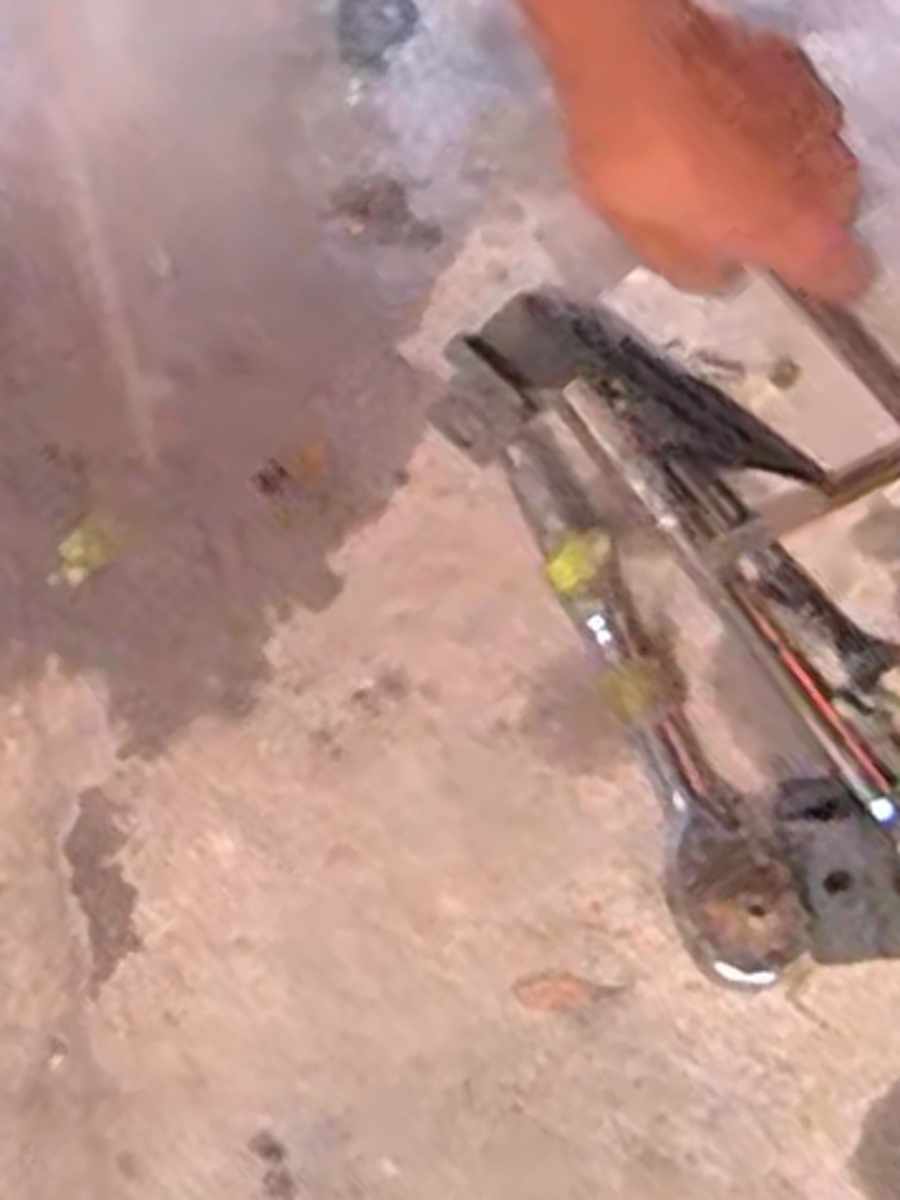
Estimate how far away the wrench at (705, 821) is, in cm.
50.1
